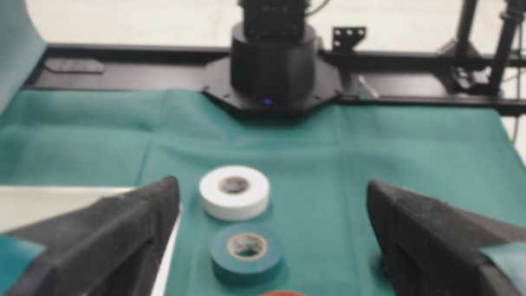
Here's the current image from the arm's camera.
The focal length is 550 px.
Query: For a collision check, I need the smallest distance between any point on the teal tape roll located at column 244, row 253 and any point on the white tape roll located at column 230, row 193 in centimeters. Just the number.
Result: 3
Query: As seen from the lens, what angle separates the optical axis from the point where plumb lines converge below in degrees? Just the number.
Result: 58
